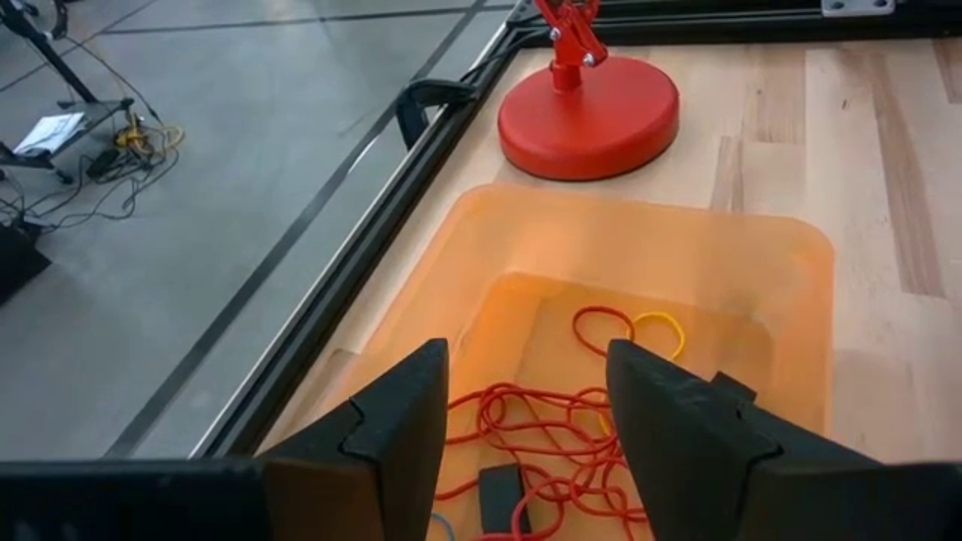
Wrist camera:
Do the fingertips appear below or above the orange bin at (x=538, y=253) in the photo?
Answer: Below.
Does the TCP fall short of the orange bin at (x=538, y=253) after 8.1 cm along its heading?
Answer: Yep.
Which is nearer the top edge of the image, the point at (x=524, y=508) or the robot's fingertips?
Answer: The robot's fingertips.
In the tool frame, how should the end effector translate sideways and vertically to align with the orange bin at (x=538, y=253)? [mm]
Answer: 23 mm to the right, then 37 mm down.
